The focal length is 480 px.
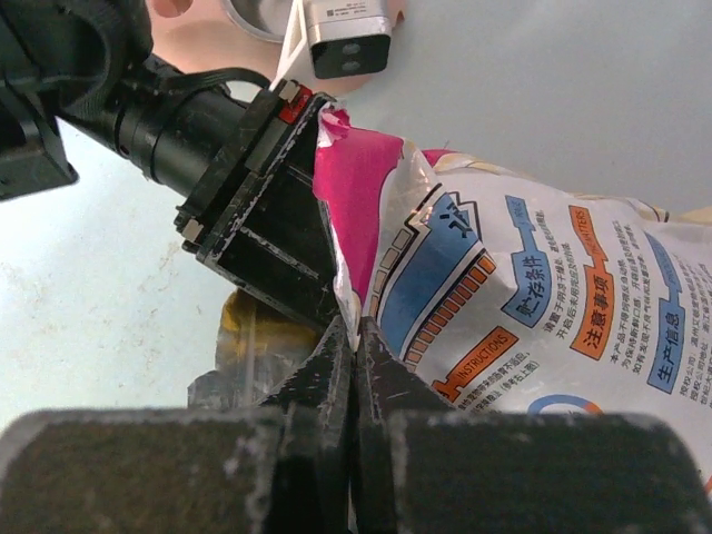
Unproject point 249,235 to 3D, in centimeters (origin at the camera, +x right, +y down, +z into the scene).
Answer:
(-5.1, -1.5, 22.9)

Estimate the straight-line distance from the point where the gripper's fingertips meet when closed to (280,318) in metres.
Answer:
0.09

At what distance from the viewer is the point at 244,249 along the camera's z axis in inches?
9.01

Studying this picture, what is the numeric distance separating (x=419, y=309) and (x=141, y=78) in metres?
0.18

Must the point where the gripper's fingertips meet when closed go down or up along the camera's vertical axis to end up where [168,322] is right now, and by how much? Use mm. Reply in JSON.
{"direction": "down", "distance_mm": 26}

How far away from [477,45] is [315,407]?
1.310 feet

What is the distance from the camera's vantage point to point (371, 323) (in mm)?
132

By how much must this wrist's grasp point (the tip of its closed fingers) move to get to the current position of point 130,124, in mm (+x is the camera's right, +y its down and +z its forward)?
(-110, -89, 86)

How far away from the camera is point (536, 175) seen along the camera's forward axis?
0.37 m

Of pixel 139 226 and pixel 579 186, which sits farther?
pixel 139 226

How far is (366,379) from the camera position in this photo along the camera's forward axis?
9.4 centimetres

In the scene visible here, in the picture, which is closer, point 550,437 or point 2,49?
point 550,437

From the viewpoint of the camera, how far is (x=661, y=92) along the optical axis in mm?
377

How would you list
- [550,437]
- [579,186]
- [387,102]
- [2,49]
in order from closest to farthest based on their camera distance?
[550,437] < [2,49] < [579,186] < [387,102]

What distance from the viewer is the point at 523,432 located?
3.3cm

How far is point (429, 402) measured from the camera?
0.08 m

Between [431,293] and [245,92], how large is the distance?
12.18 inches

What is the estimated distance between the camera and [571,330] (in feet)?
0.60

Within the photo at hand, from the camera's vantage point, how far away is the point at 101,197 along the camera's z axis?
40.9 cm

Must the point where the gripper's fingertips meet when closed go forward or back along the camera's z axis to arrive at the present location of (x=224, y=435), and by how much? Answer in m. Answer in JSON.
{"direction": "back", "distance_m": 0.116}

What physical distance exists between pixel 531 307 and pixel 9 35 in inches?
8.92

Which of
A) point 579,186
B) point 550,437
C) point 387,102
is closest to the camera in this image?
point 550,437

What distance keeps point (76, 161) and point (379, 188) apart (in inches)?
14.64

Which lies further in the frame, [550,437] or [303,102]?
[303,102]

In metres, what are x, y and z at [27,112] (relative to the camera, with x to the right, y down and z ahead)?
(-0.149, -0.070, 0.215)

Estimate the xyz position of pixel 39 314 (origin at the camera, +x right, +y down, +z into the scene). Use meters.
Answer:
(-0.262, 0.039, 0.393)

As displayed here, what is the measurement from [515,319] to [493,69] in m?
0.29
